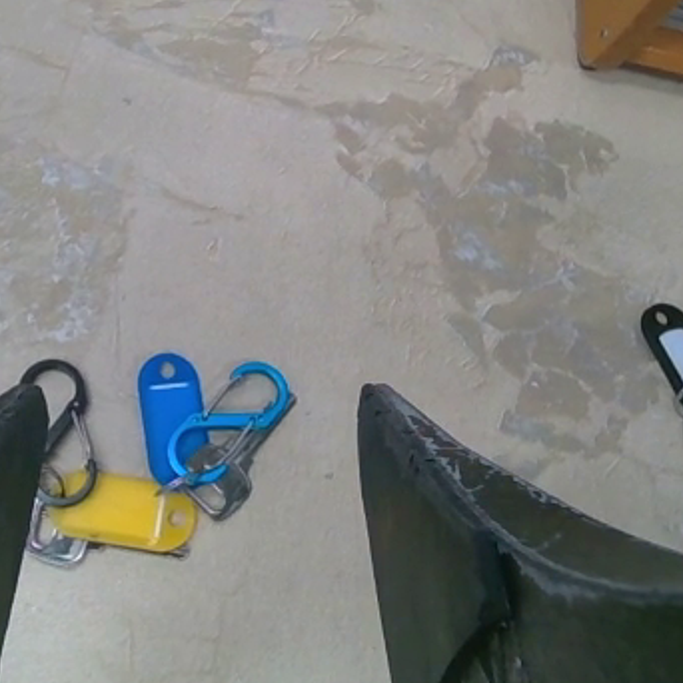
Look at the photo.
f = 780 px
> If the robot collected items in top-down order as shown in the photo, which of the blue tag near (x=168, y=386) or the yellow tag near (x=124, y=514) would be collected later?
the yellow tag
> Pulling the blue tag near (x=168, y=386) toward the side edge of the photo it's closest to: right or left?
left
